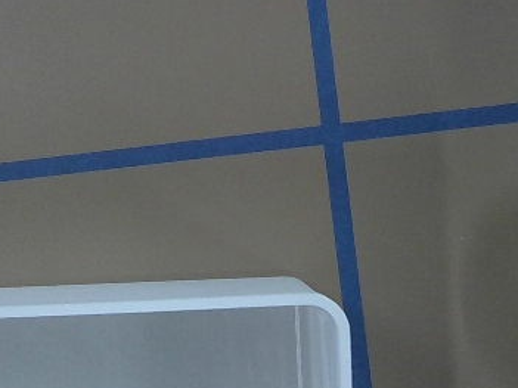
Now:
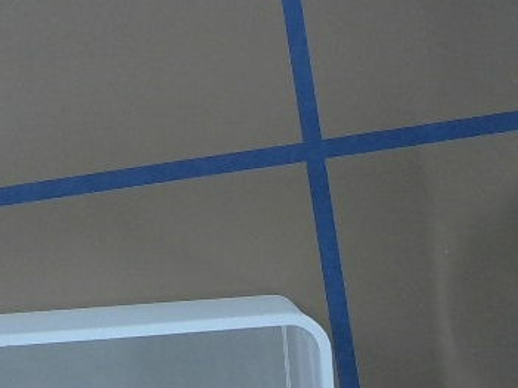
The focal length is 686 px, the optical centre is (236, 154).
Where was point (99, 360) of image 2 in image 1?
[112, 336]
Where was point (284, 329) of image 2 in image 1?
[298, 310]
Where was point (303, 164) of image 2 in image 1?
[320, 148]
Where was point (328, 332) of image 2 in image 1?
[345, 313]
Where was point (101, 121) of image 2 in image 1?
[120, 98]
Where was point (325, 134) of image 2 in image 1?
[343, 119]
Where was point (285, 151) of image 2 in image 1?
[303, 134]
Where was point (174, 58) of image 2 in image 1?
[195, 37]
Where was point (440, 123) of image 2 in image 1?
[460, 110]
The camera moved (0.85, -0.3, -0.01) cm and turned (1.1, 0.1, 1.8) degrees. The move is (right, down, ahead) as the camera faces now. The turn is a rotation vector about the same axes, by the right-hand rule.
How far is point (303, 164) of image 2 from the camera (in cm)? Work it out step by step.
In image 1: (320, 148)
Lens distortion: small
Without the rotation = (320, 148) rotated by (-1.1, -0.1, -1.8) degrees = (319, 159)
Shift in x = 319 - 303 = 16 px
Pixels from centre = 319 - 236 = 83 px
Depth = (focal length * move right - pixels from centre * move ahead) / shift = (686 * 0.85 - 83 * (-0.01)) / 16 = (583.1 - (-0.83)) / 16 = 583.93 / 16 = 36.5 cm
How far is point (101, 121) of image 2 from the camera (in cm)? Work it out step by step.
In image 1: (120, 98)
Lens distortion: small
Without the rotation = (120, 98) rotated by (-1.1, -0.1, -1.8) degrees = (117, 115)
Shift in x = 117 - 101 = 16 px
Pixels from centre = 117 - 236 = -119 px
Depth = (focal length * move right - pixels from centre * move ahead) / shift = (686 * 0.85 - (-119) * (-0.01)) / 16 = (583.1 - 1.19) / 16 = 581.91 / 16 = 36.4 cm
